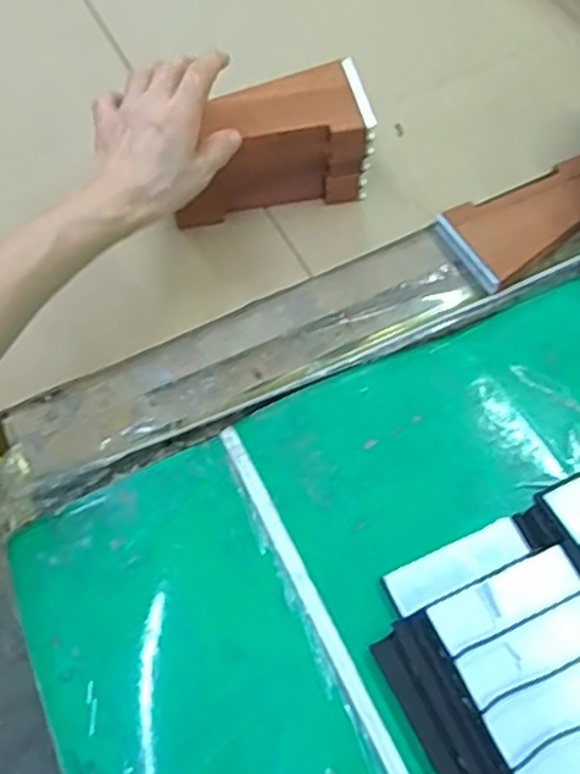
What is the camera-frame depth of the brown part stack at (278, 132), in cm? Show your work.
Opposite edges: (175, 214), (362, 184)
Physical span across the view ≈ 14.9 cm
Apparent span = √((362 − 175)² + (214 − 184)²) = 189 px
Focal length ≈ 730 px
Distance from the camera = focal length × physical span ÷ apparent span = 730 × 14.9 ÷ 189 = 57.6 cm
